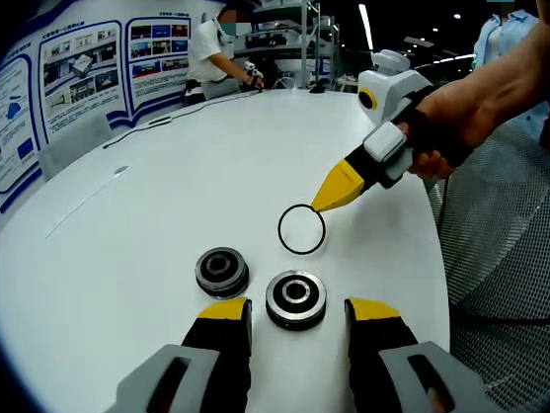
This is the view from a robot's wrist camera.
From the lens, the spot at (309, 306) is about 12.6 centimeters away.
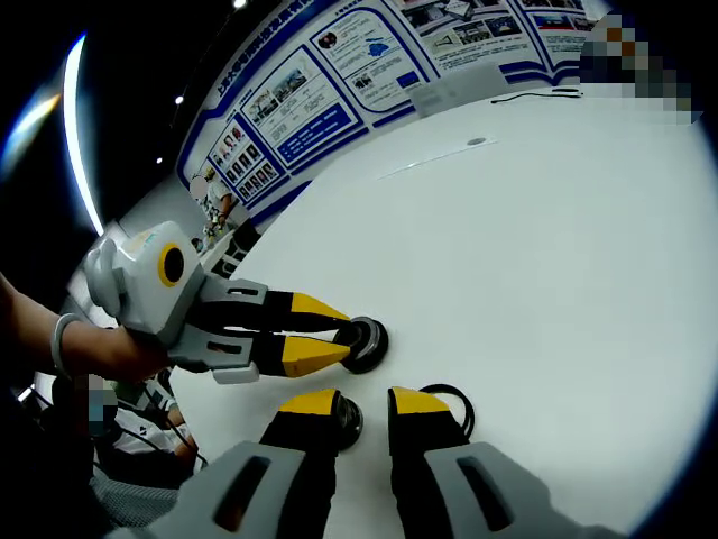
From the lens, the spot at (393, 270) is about 24.1 centimeters away.
